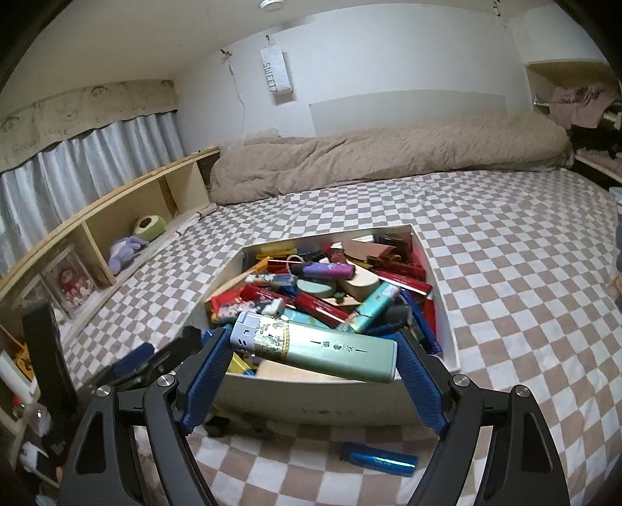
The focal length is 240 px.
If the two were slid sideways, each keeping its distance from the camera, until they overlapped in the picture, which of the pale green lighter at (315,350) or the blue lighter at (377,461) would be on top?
The pale green lighter.

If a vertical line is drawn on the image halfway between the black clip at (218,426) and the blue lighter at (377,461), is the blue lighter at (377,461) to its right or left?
Right.

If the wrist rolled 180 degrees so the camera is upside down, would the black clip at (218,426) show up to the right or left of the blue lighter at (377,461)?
Right.

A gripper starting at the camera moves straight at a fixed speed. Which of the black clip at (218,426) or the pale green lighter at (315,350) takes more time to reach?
The black clip.

